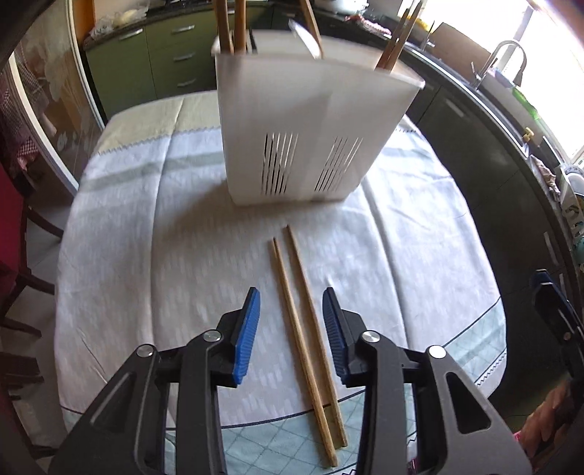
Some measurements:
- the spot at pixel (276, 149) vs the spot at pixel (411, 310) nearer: spot at pixel (276, 149)
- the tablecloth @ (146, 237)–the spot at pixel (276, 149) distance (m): 0.157
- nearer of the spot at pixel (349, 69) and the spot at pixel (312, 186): spot at pixel (349, 69)
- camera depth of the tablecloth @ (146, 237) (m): 0.197
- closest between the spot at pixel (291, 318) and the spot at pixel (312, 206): spot at pixel (291, 318)
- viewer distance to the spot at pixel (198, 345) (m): 0.069
